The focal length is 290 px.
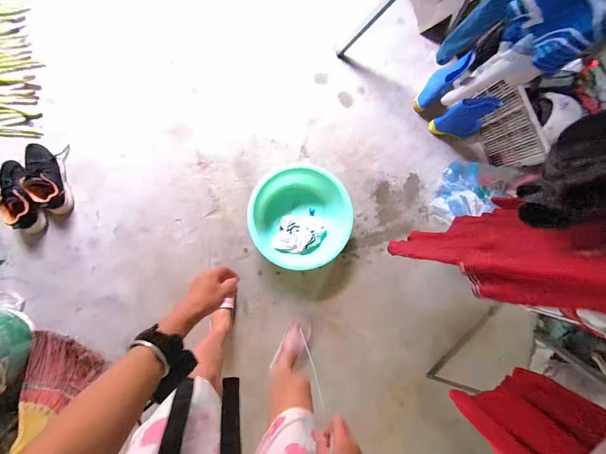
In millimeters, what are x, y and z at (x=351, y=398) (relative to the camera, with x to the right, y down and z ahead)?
(199, 695, 1173)

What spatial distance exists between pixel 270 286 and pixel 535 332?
1.23m

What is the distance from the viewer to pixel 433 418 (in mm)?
1272

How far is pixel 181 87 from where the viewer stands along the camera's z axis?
3.731 feet

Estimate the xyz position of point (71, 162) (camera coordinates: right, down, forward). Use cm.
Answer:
(-80.0, -22.5, 100.6)

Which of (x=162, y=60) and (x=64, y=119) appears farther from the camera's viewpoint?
(x=162, y=60)

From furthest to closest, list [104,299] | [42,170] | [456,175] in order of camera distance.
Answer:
[456,175] → [104,299] → [42,170]

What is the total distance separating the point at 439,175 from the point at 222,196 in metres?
0.90

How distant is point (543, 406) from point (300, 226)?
86.5cm

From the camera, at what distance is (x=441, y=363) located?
4.303 feet

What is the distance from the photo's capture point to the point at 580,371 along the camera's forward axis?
3.769 ft

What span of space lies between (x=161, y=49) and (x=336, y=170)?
0.85m

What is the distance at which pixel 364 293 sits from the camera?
4.024 ft

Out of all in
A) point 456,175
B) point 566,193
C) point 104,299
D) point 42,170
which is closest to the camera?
point 566,193

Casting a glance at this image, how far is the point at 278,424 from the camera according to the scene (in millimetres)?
571

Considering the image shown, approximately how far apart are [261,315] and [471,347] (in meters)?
1.02

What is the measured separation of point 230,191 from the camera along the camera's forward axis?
111.9 centimetres

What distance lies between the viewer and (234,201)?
1.12 metres

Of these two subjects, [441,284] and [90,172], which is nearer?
[90,172]

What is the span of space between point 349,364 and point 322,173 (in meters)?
0.78

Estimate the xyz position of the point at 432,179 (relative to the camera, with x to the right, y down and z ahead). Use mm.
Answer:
(564, -204, 1259)

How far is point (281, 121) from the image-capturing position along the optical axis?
1.19m
